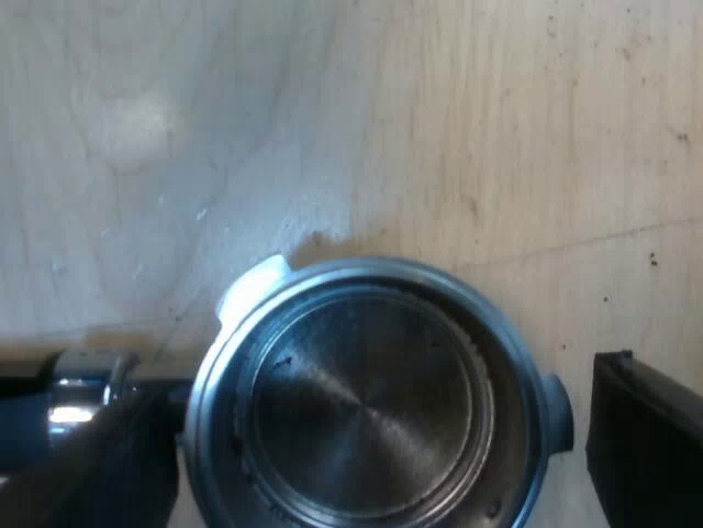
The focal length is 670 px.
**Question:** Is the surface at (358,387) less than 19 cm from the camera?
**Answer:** yes

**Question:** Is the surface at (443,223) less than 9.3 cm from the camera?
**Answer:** no

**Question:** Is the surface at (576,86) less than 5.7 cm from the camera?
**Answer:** no

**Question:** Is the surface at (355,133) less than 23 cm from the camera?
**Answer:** yes

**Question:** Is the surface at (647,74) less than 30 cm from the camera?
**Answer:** yes

